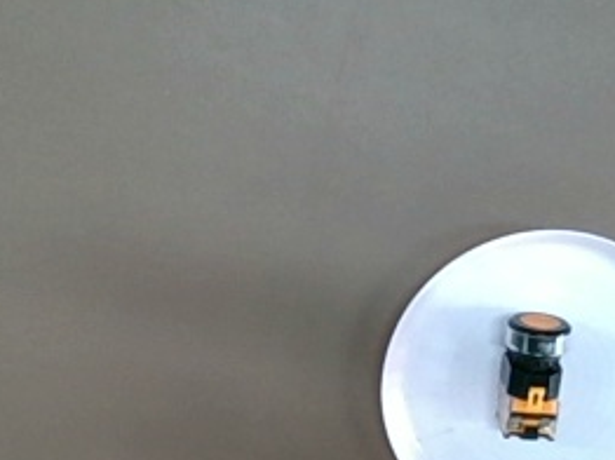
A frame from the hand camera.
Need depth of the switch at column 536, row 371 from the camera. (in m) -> Roughly 0.494 meters from the viewpoint.
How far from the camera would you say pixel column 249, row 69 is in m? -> Approximately 0.525 meters.
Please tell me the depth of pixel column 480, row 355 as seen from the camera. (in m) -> Roughly 0.533 meters from the viewpoint.
